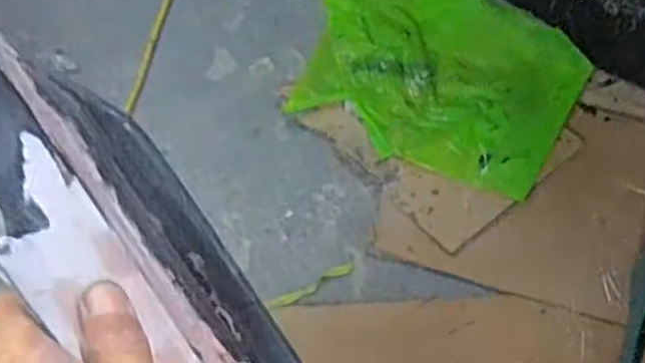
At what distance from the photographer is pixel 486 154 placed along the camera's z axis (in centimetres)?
95.7

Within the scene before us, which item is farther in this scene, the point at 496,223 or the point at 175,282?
the point at 496,223

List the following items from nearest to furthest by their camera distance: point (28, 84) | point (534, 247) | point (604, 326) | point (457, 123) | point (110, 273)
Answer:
point (110, 273) → point (28, 84) → point (604, 326) → point (534, 247) → point (457, 123)

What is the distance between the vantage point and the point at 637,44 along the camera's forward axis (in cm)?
109.0

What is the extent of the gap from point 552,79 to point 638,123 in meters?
0.14

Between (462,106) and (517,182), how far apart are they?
0.13m

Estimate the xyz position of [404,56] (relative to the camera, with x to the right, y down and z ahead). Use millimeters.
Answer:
(112, -168, 1049)

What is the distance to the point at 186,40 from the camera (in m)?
1.12

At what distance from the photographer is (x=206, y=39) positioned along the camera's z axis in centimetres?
111.7

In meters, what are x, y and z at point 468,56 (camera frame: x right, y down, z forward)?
(0.201, -0.172, 1.053)

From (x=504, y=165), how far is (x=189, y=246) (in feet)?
2.22

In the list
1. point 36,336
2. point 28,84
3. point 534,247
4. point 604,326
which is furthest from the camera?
point 534,247

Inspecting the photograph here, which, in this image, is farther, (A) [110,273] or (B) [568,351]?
(B) [568,351]

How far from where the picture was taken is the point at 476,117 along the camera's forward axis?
38.75 inches

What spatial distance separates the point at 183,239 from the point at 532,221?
659 millimetres

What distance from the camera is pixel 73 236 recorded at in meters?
0.29

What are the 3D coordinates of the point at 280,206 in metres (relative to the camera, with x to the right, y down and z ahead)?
(-0.049, 0.031, 0.952)

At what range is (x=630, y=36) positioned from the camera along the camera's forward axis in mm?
1094

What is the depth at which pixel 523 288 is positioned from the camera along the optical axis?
86.0cm

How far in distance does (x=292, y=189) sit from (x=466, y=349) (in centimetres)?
29.5

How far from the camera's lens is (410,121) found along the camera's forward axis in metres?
0.99

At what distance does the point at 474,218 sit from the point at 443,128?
13.2cm

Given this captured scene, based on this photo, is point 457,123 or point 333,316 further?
point 457,123
